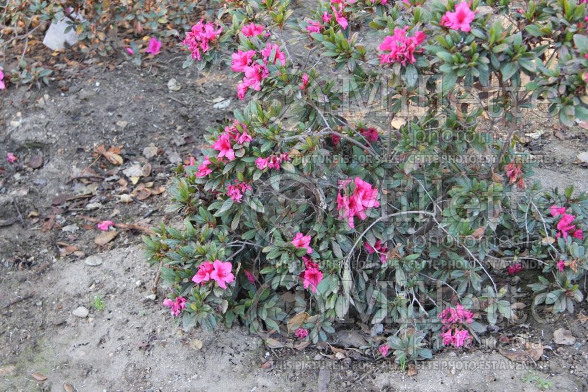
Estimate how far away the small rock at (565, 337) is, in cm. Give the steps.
Edge pixels: (553, 338), (575, 338)
True size ≈ 9.9 cm
Apparent size = 575 - 553 = 22 px
Focal length ≈ 570 px
Distance from the camera = focal length * true size / apparent size = 570 * 9.9 / 22 = 256.5 cm
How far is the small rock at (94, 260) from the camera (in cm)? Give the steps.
Edge pixels: (84, 261), (102, 261)
True size ≈ 10.0 cm
Apparent size = 102 - 84 = 18 px
Distance from the camera = focal length * true size / apparent size = 570 * 10.0 / 18 = 316.7 cm
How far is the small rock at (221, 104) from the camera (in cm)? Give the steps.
Edge pixels: (213, 107), (231, 101)
True size ≈ 13.7 cm
Apparent size = sqrt((231 - 213)^2 + (107 - 101)^2) = 19 px
Distance from the camera = focal length * true size / apparent size = 570 * 13.7 / 19 = 411.0 cm
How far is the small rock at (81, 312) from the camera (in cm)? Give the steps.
Edge pixels: (72, 312), (89, 312)
True size ≈ 8.7 cm
Apparent size = 89 - 72 = 17 px
Distance from the camera = focal length * true size / apparent size = 570 * 8.7 / 17 = 291.7 cm
